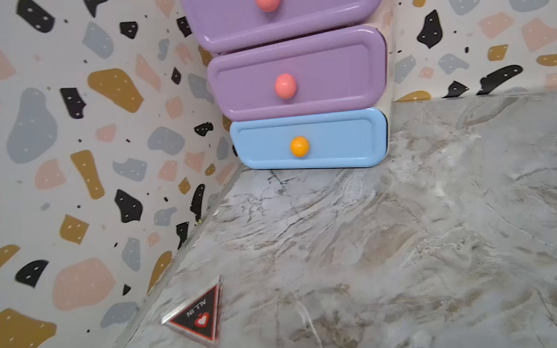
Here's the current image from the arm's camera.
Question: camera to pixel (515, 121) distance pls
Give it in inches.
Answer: Its depth is about 14.9 in.

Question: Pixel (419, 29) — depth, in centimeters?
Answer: Depth: 42.6 cm.

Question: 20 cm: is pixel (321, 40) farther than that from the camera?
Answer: yes

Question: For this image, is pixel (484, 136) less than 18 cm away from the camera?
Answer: no

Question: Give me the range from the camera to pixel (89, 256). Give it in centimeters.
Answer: 31.3 cm.

